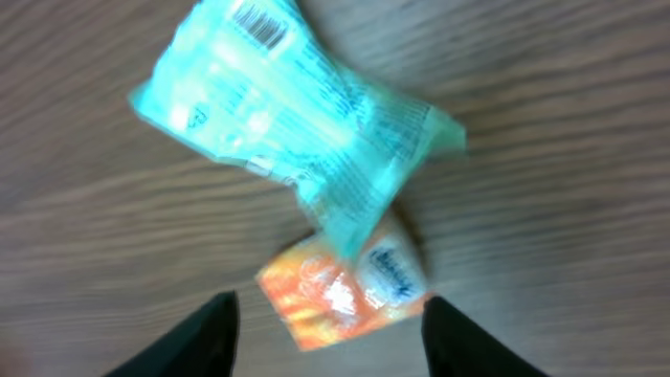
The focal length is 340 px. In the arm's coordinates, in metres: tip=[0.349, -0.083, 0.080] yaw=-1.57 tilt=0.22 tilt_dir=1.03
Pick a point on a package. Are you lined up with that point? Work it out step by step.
Package: pixel (338, 298)
Spot straight below the gripper: (364, 201)
Error right in the picture ≈ -0.010 m
Error up in the picture ≈ -0.048 m
Picture right, in the arm's axes = (cos(yaw), sin(yaw)) = (cos(-1.57), sin(-1.57)) = (0.001, -1.000)
Picture up, in the arm's axes = (-sin(yaw), cos(yaw)) = (1.000, 0.001)
Move = error right × picture right + error up × picture up = -0.010 × (0.001, -1.000) + (-0.048) × (1.000, 0.001) = (-0.048, 0.010) m
Goal = tip + move = (0.349, -0.083) + (-0.048, 0.010) = (0.301, -0.073) m
Length of the move = √((-0.048)² + 0.010²) = 0.049 m
Lined up (within 0.02 m)? 0.049 ≥ 0.02, so no
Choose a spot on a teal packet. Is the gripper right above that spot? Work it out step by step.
Teal packet: pixel (247, 94)
Spot straight below the gripper: (364, 201)
Error right in the picture ≈ -0.055 m
Error up in the picture ≈ 0.054 m
Picture right, in the arm's axes = (cos(yaw), sin(yaw)) = (cos(-1.57), sin(-1.57)) = (0.001, -1.000)
Picture up, in the arm's axes = (-sin(yaw), cos(yaw)) = (1.000, 0.001)
Move = error right × picture right + error up × picture up = -0.055 × (0.001, -1.000) + 0.054 × (1.000, 0.001) = (0.054, 0.055) m
Goal = tip + move = (0.349, -0.083) + (0.054, 0.055) = (0.403, -0.028) m
Length of the move = √(0.054² + 0.055²) = 0.077 m
Lined up (within 0.02 m)? 0.077 ≥ 0.02, so no
